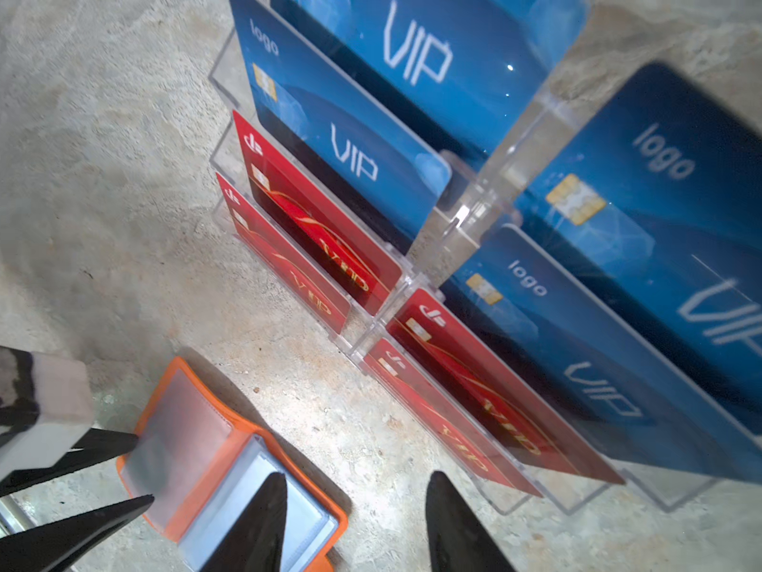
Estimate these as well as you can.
Trimming the picture from its left side, which would disappear sooner: the red credit card @ (x=253, y=221) or the blue card @ (x=383, y=171)?
Answer: the red credit card
Which side of the red credit card @ (x=253, y=221) is its far side from the gripper, left or right, as the camera sees it?
Answer: left
A rope from the camera is just long enough to reach the blue card @ (x=383, y=171). Would it reach the red credit card @ (x=253, y=221) too?
Answer: no
A robot ignoring depth compares the image sizes of the red credit card @ (x=253, y=221) and the blue card @ (x=383, y=171). Would it underestimate or overestimate the true size of the blue card @ (x=383, y=171) relative to the red credit card @ (x=253, y=221)?
Answer: overestimate
